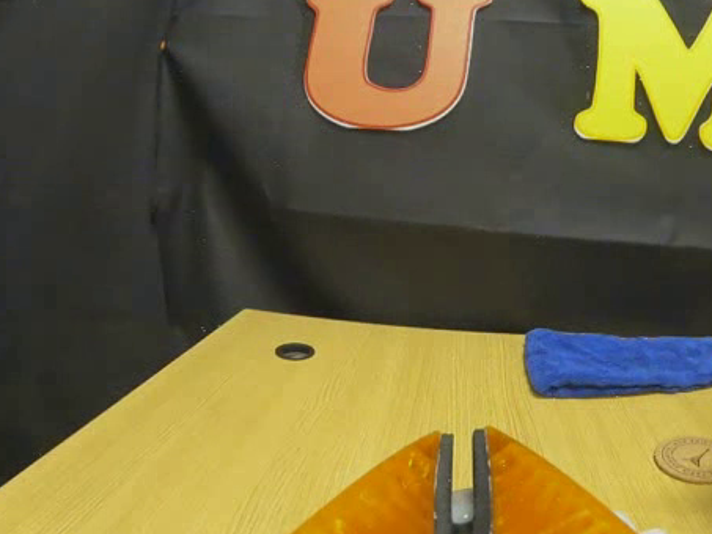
For the round coaster at (697, 460) versus the blue towel at (640, 362), the deeper object is the blue towel.
The camera's distance to the wooden table at (208, 456) comes out to 16.2 inches.
Pixel (286, 286) lies at roughly 32.2 inches from the camera.
Measured from the camera, the farther of pixel (241, 336) and pixel (297, 420) is pixel (241, 336).
The estimated distance from the round coaster at (697, 460) to pixel (598, 267) is 14.4 inches.
